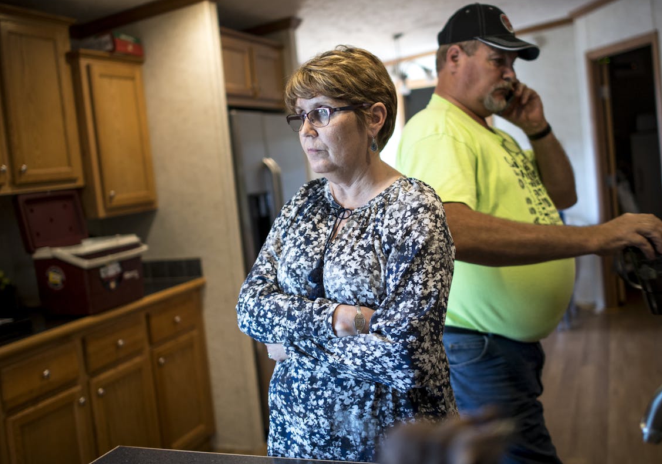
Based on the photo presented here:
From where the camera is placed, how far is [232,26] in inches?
166

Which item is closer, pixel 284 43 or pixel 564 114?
pixel 284 43

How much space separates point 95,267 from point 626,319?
13.2 feet

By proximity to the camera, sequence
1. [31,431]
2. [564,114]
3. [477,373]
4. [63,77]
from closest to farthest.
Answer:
[477,373], [31,431], [63,77], [564,114]

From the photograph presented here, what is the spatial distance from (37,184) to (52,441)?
3.69ft

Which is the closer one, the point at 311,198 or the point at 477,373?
the point at 311,198

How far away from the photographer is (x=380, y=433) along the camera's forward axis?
111cm

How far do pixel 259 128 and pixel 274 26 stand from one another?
96cm

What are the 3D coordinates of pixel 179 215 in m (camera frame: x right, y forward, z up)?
(-0.83, 3.62, 0.09)

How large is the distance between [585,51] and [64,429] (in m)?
4.66

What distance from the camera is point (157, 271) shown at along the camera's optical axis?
3752mm

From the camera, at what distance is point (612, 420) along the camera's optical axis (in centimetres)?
321

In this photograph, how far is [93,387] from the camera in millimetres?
2876

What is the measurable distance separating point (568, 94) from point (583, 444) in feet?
11.6

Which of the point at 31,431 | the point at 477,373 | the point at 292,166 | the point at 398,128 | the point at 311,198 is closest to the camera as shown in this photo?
the point at 311,198

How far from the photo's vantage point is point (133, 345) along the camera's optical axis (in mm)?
3122

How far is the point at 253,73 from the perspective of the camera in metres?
3.84

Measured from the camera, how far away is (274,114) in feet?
13.0

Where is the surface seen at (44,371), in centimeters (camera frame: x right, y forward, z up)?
(-113, 264, -55)

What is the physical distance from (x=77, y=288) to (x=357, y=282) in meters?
2.06

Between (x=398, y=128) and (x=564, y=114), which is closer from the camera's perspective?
(x=564, y=114)

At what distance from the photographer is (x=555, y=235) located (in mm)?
1415

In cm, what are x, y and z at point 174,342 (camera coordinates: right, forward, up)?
(-80, 338, -56)
